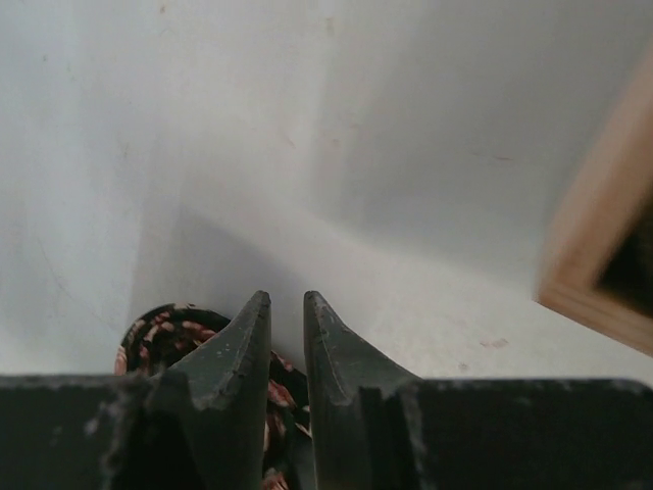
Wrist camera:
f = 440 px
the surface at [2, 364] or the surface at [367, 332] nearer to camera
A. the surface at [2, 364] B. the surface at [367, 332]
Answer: B.
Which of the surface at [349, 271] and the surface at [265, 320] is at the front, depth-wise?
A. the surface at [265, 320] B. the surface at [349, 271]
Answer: A.
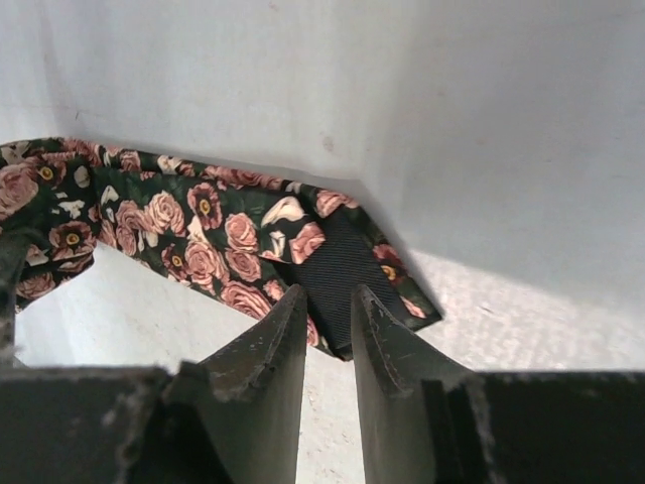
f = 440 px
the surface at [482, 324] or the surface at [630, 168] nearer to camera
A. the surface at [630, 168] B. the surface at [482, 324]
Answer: A.
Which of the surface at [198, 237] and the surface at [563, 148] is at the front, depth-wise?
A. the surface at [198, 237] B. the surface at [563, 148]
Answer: B.
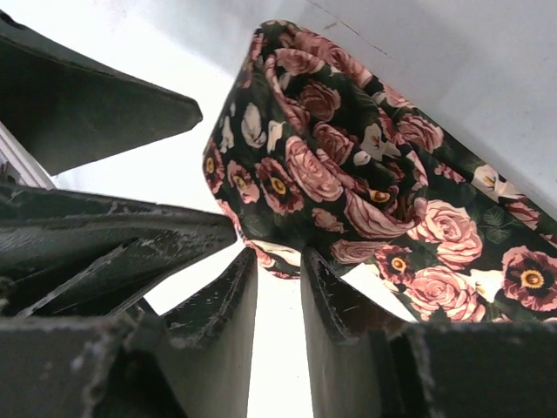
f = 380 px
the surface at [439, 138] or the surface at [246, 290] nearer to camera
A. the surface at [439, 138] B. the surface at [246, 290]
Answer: B.
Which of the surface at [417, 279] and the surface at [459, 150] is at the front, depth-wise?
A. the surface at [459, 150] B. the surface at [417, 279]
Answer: A.
